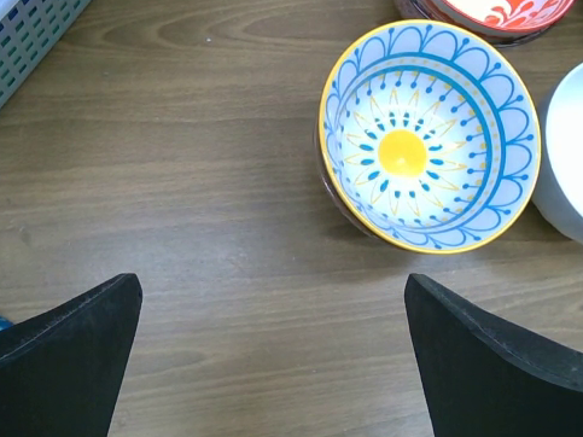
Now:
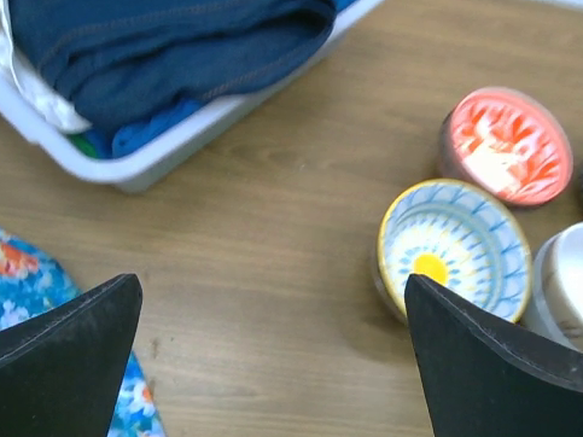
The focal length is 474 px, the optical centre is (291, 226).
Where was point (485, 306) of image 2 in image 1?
[482, 190]
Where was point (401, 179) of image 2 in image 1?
[350, 28]
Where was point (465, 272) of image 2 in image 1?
[450, 145]
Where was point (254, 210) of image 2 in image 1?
[153, 116]
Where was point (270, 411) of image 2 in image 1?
[226, 374]
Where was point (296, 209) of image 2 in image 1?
[211, 102]
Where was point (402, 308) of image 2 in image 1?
[367, 222]
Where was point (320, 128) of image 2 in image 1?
out of view
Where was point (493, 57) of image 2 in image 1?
out of view
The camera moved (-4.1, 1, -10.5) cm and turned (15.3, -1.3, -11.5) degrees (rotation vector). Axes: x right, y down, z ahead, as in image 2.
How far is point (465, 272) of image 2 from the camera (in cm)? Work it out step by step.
Same point in image 1: (450, 145)
Lens distortion: small
Corrected for the turn = (450, 145) rotated by (-15.3, 1.3, 11.5) degrees = (462, 306)
Parallax in y = 306 − 272 = 34 px
Pixels from centre = 306 − 226 = 80 px
Depth = (focal length × move down − pixels from centre × move ahead) ÷ parallax = (474 × 1 − 80 × (-10.5)) ÷ 34 = (474 − (-840)) ÷ 34 = 1314 ÷ 34 = 38.6 cm
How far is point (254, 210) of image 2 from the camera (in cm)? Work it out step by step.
Same point in image 1: (153, 116)
Lens distortion: small
Corrected for the turn = (153, 116) rotated by (-15.3, 1.3, 11.5) degrees = (180, 221)
Parallax in x = 180 − 254 = -74 px
Pixels from centre = 180 − 291 = -111 px
Depth = (focal length × move right − pixels from centre × move ahead) ÷ parallax = (474 × (-4.1) − (-111) × (-10.5)) ÷ (-74) = (-1943.4 − 1165.5) ÷ (-74) = -3108.9 ÷ (-74) = 42.0 cm
